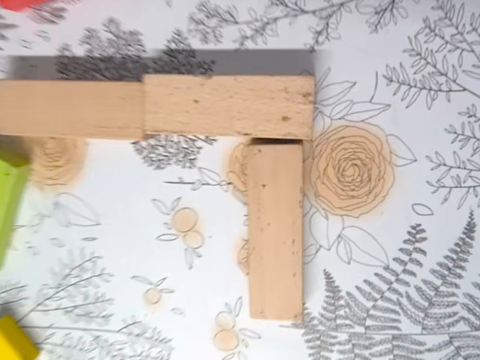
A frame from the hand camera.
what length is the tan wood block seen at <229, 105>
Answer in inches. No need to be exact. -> 3
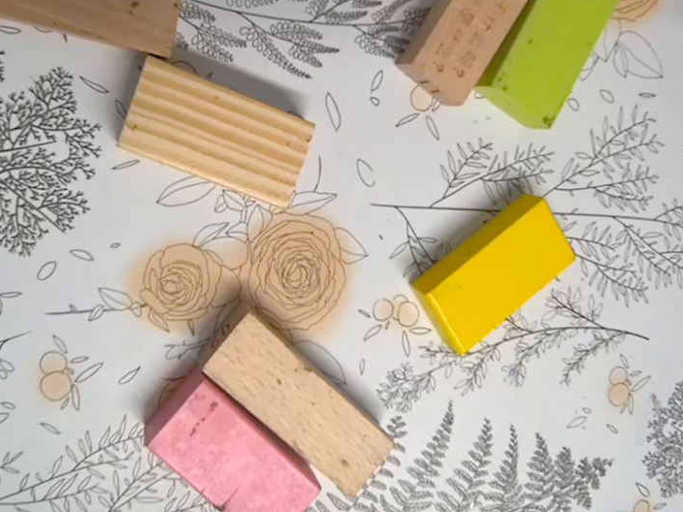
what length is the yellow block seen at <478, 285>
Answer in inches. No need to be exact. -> 2
